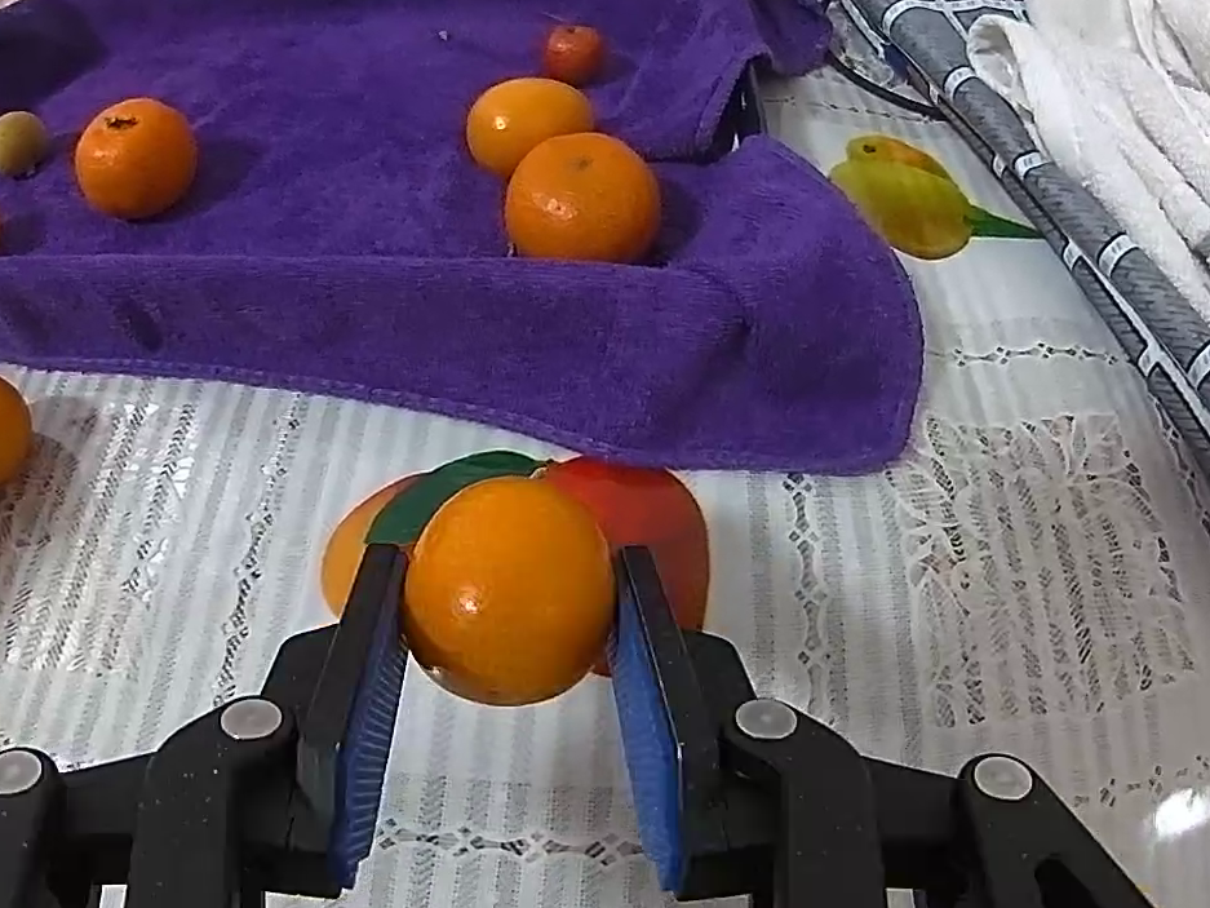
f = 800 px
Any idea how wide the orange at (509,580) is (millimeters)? 28 mm
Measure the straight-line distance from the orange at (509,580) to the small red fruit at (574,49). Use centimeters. 22 cm
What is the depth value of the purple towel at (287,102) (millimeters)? 284 mm
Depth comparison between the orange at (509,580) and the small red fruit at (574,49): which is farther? the small red fruit
